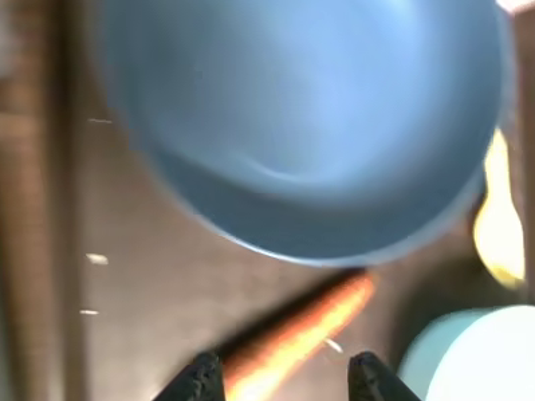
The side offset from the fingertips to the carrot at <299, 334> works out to 0.009 meters right.
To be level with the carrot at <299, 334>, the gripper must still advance 0.101 meters.
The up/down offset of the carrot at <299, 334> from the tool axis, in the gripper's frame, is 0.076 meters down.
